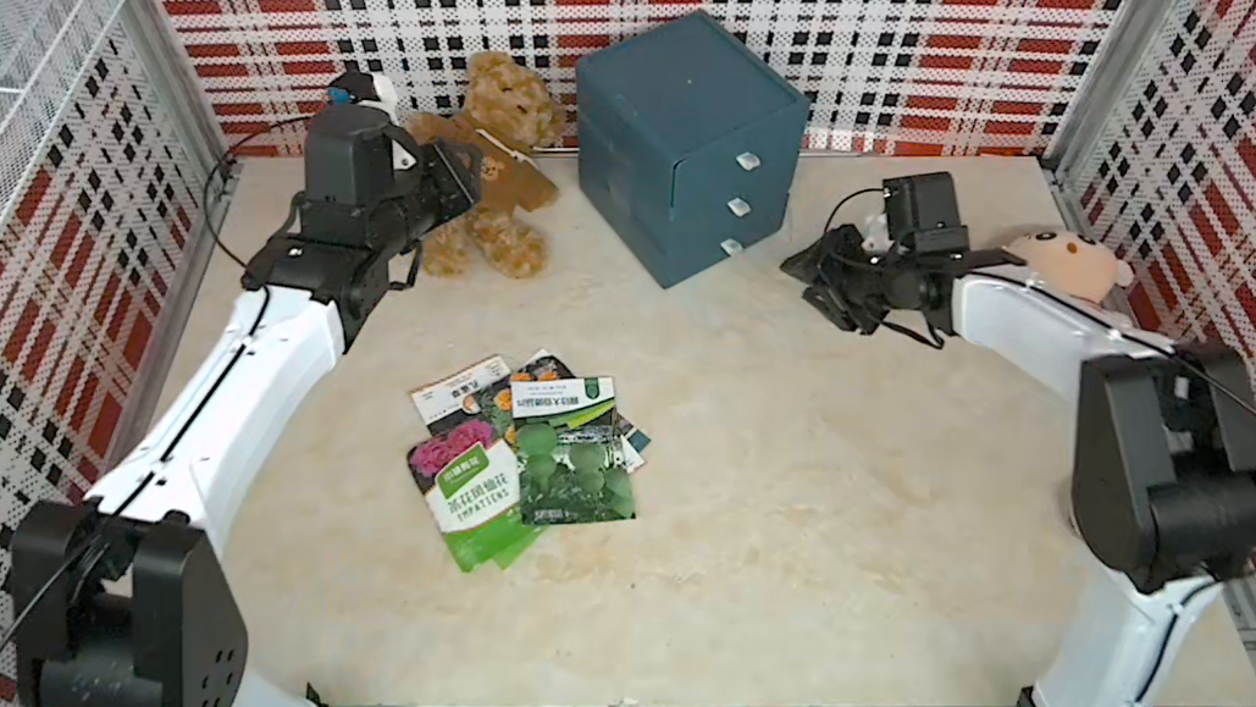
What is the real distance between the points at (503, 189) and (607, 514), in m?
0.441
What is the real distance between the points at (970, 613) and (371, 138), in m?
0.705
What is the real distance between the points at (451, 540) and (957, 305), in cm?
53.0
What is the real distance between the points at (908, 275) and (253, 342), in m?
0.518
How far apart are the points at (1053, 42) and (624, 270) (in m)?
0.618
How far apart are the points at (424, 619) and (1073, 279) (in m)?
0.791
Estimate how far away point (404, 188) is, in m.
0.719
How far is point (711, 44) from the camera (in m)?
1.074
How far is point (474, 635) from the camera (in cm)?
84.8
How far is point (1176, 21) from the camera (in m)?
1.048
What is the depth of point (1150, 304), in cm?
110.0
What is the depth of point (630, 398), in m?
1.012
